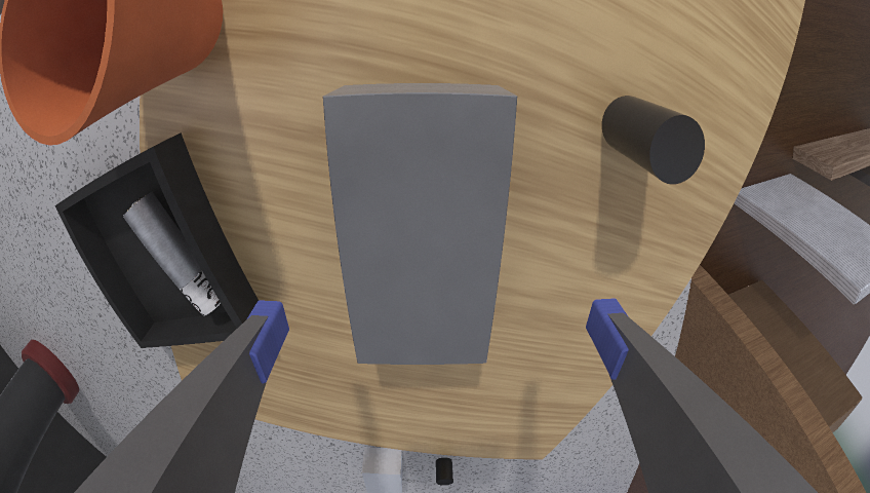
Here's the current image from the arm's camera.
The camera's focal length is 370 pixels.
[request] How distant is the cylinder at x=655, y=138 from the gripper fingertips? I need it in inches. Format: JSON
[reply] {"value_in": 3.8}
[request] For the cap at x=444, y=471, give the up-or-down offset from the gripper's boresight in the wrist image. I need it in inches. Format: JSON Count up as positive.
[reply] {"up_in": -9.2}
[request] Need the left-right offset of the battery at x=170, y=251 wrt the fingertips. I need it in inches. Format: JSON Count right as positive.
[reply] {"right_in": -5.2}
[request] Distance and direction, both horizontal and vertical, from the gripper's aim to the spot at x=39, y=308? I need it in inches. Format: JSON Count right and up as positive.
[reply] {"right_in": -15.3, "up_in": -3.1}
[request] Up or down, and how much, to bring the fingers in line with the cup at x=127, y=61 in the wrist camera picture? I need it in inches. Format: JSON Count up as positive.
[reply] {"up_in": 3.3}
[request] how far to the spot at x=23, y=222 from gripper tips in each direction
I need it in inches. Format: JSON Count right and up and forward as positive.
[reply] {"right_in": -13.1, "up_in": 0.5, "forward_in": 2.7}
